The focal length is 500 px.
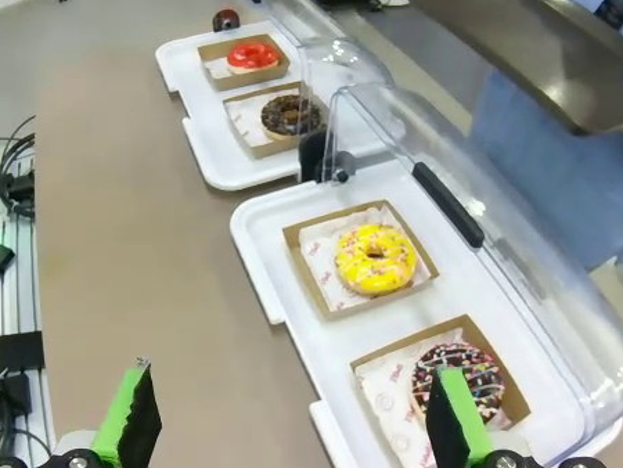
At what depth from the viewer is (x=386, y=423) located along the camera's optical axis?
1.514ft

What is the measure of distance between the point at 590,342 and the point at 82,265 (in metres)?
0.56

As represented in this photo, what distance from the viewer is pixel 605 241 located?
0.61m

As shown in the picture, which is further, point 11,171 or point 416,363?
point 11,171

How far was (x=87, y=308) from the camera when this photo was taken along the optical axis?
54.8cm

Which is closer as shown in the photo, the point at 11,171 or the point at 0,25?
the point at 11,171

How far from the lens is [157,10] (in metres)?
3.08

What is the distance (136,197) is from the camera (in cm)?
66.8

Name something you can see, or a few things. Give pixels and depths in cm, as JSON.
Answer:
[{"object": "sprinkled donut", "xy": [482, 375], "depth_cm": 45.6}, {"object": "yellow donut", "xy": [377, 259], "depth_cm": 55.6}]

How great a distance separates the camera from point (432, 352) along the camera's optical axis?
0.48 meters

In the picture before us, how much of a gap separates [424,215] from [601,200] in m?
0.24

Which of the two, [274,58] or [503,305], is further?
[274,58]

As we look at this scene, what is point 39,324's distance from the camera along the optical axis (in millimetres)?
688

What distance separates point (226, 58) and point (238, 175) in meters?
0.34

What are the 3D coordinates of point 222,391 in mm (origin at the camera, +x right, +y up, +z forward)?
(-89, -160, 488)

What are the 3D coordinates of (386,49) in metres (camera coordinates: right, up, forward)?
(0.443, 1.047, 2.707)

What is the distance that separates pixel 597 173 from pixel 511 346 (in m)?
0.25

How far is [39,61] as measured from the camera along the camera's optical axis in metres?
2.66
